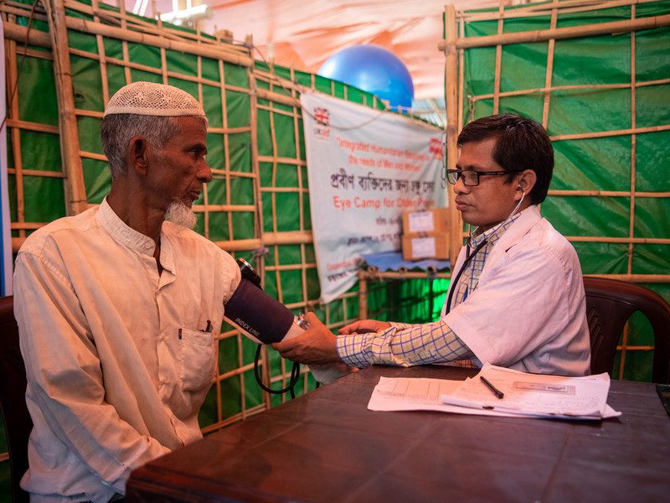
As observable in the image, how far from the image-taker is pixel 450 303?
2.11m

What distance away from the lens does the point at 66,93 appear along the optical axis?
2.64m

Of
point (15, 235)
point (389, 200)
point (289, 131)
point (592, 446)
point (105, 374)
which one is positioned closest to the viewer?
point (592, 446)

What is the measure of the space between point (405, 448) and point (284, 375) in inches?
135

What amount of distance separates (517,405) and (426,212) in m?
4.03

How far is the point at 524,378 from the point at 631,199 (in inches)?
101

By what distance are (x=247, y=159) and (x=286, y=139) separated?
0.71 meters

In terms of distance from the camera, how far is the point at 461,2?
6049 millimetres

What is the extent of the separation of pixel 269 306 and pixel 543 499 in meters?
1.40

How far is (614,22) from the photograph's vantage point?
3398 millimetres

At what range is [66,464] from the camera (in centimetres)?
147

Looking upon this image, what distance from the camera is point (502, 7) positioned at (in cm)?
352

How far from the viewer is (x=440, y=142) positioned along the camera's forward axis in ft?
20.9

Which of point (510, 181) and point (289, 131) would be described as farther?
point (289, 131)

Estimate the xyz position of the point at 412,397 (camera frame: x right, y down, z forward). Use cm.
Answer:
(19, 36, 137)

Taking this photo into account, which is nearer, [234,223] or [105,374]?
[105,374]

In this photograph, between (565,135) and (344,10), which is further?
(344,10)

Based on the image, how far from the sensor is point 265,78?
162 inches

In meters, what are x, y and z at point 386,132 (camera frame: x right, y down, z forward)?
(0.50, -1.15, 5.40)

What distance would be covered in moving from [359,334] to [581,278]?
80cm

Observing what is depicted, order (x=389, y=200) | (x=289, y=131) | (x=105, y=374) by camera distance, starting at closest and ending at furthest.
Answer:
(x=105, y=374)
(x=289, y=131)
(x=389, y=200)

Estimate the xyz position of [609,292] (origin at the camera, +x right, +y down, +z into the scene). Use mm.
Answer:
(1108, 164, 2281)

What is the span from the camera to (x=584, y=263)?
145 inches
